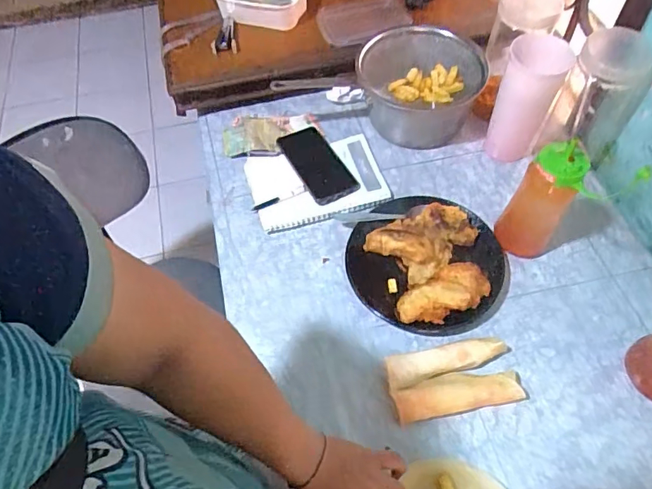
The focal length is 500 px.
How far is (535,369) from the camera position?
2.109ft

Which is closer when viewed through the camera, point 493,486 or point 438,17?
point 493,486

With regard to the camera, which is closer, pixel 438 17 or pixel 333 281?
pixel 333 281

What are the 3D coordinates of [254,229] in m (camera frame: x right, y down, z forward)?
(-0.111, -0.023, 0.773)

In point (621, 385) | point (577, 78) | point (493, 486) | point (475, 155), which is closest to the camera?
point (493, 486)

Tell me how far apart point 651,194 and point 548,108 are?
19.4cm

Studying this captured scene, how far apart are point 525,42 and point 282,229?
1.429 feet

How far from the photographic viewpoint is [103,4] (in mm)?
2255

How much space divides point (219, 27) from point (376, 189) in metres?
0.445

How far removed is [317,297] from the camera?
712mm

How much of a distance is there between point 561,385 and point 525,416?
0.066 metres

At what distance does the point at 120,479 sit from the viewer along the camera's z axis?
25.7 cm

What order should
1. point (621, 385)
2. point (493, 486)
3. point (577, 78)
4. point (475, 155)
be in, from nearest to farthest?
point (493, 486)
point (621, 385)
point (577, 78)
point (475, 155)

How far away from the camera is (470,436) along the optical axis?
0.606 meters

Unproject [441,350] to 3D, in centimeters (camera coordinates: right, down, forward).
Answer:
(14.8, 13.6, 63.9)

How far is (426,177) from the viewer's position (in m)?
0.811

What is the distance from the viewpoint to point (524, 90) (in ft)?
2.376

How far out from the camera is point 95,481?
24.1 centimetres

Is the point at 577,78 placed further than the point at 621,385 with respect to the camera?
Yes

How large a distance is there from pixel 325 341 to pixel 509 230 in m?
0.296

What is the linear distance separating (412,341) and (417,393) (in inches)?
3.44

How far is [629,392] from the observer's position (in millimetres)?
630

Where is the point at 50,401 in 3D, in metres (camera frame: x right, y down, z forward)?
(-0.108, 0.061, 0.194)
